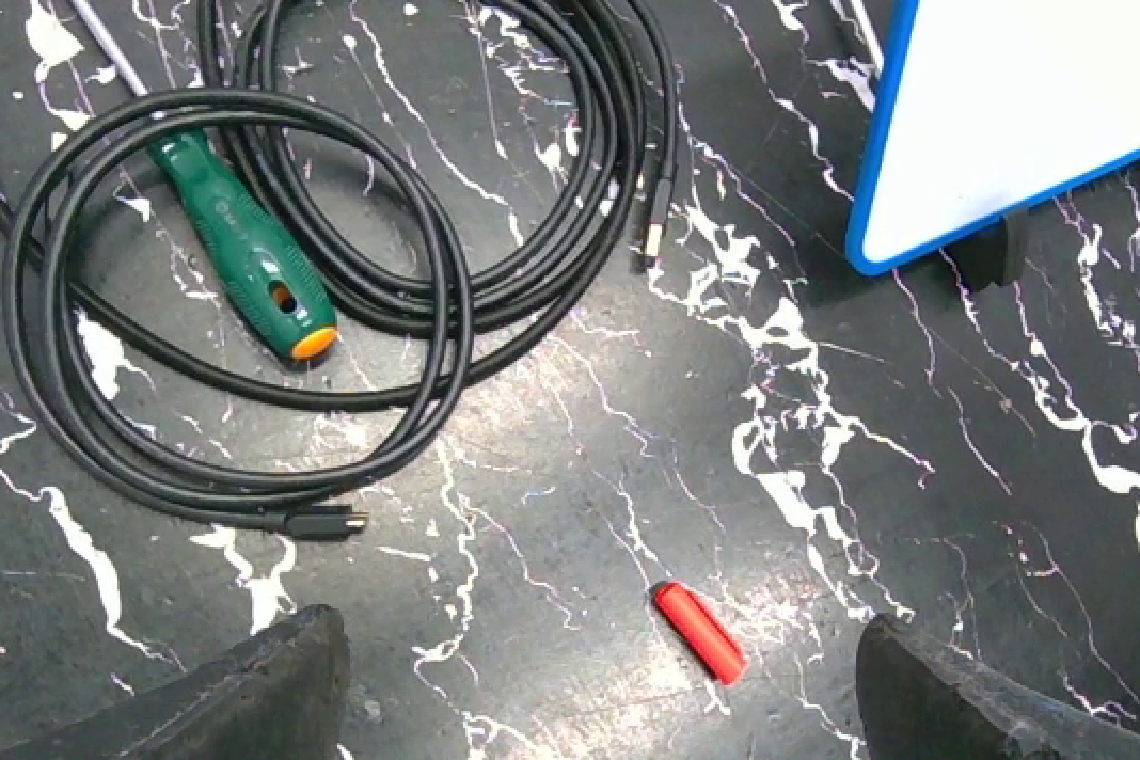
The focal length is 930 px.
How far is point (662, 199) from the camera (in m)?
0.347
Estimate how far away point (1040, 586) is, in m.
0.396
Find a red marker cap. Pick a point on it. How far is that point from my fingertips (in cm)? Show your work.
Where the fingertips would meet: pixel (598, 623), depth ≈ 14.9 cm
Red marker cap: pixel (699, 632), depth ≈ 34.2 cm
Ahead = object depth − fingertip depth = 34.2 − 14.9 = 19.3 cm
Right of the fingertips ≈ 3.4 cm
Down from the fingertips ≈ 2.7 cm
Straight-line distance = √(ahead² + right² + down²) = √(19.3² + 3.4² + 2.7²) = 19.8 cm
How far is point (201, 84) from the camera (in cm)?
31.7
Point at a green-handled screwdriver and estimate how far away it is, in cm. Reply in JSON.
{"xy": [240, 227], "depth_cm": 29.5}
